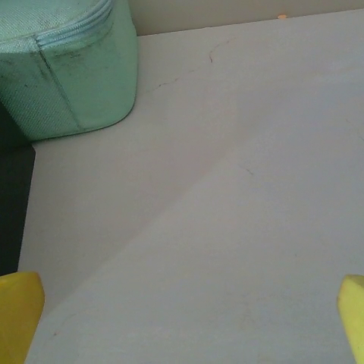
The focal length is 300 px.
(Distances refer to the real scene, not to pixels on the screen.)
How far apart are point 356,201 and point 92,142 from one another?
206mm

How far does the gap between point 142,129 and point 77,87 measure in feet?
0.202

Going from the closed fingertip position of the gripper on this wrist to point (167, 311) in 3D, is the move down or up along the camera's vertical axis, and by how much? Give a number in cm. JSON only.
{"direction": "down", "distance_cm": 3.5}

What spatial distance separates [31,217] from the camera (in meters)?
0.213

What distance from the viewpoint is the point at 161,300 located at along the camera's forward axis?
16.2 centimetres

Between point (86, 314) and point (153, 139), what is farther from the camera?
point (153, 139)

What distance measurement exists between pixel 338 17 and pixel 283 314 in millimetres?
349

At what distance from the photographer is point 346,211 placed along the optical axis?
0.180 metres

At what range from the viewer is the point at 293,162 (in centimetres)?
21.1

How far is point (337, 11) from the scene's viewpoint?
1.189 ft

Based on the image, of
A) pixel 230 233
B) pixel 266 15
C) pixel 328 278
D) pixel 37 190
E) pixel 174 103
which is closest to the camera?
pixel 328 278

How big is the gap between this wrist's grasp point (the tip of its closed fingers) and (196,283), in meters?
0.075

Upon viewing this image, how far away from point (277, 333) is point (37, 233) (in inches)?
6.38

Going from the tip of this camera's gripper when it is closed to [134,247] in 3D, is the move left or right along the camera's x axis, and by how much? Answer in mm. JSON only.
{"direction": "left", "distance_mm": 32}

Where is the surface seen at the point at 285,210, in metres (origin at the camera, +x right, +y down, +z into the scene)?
(0.065, 0.018, 0.187)

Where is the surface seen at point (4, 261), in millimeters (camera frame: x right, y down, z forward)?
(-108, 49, 182)

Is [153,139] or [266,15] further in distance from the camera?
[266,15]

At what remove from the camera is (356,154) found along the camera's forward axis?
8.17 inches

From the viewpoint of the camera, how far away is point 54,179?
9.28 inches

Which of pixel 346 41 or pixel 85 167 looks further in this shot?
pixel 346 41

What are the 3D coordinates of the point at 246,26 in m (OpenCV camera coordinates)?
(0.078, -0.190, 0.360)

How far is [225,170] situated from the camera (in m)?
0.215

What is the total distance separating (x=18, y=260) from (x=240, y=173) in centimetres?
15.9

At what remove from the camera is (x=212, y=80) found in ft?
0.964

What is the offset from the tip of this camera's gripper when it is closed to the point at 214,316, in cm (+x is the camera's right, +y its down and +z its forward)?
(1.4, 3.6, 5.9)

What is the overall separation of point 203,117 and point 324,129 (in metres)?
0.097

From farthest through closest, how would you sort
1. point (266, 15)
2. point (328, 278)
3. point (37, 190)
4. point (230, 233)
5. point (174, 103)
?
point (266, 15)
point (174, 103)
point (37, 190)
point (230, 233)
point (328, 278)
